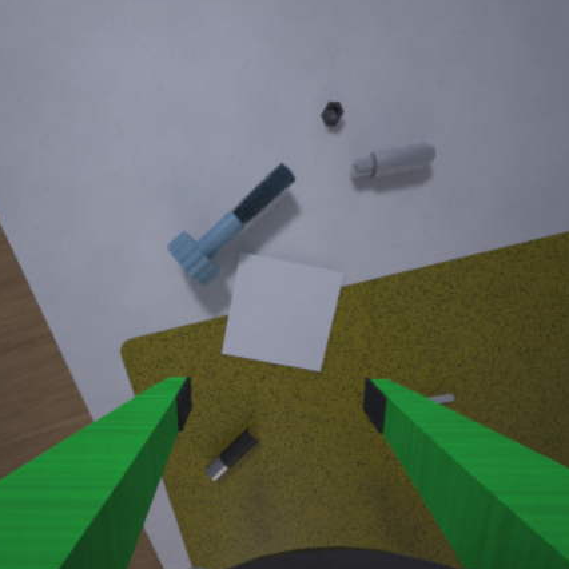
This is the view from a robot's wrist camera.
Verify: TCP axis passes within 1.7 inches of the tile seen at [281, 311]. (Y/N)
Y
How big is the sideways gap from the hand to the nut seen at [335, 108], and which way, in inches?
Roughly 1.8 inches to the right for the nut seen at [335, 108].
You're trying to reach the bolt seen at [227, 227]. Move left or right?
Left for the bolt seen at [227, 227].
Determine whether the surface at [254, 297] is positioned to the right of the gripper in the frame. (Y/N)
N
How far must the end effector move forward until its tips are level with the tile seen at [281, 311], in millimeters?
About 111 millimeters.
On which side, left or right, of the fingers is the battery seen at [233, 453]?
Left.
